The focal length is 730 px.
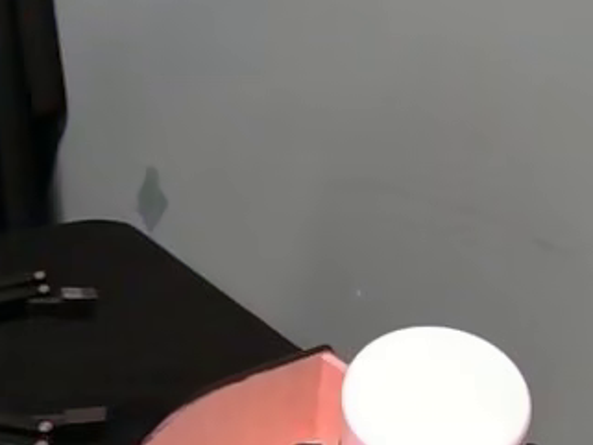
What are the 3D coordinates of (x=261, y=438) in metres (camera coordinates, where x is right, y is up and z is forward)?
(-0.017, -0.108, 0.365)

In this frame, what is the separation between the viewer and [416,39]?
0.481 meters

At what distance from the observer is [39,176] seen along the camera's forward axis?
1007mm

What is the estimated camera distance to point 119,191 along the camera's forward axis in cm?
88.7

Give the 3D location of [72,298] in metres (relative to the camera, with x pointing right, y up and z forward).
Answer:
(-0.117, -0.040, 0.399)

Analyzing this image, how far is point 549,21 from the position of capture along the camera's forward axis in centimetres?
39.9

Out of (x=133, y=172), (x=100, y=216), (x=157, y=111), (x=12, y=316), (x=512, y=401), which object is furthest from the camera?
(x=100, y=216)

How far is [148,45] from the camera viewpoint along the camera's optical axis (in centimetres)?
77.1

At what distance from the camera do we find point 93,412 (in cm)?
35.1

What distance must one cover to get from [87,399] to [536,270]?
341mm

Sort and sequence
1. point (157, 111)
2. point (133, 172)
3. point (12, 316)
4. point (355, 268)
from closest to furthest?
1. point (12, 316)
2. point (355, 268)
3. point (157, 111)
4. point (133, 172)

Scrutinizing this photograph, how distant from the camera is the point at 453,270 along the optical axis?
1.607ft

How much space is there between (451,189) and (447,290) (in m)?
0.072

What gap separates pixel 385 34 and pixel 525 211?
0.162 metres

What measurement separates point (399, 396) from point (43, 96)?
0.901 m

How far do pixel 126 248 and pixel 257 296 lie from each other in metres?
0.195

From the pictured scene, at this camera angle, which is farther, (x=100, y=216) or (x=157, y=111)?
(x=100, y=216)

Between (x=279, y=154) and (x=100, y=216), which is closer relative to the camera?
(x=279, y=154)

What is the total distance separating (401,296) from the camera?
535 millimetres

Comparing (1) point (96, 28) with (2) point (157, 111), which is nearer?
(2) point (157, 111)

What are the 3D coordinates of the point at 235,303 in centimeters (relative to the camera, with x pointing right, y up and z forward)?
(-5.7, -7.9, 71.1)

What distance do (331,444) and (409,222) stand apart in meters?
0.188

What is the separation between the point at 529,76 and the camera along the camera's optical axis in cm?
41.7
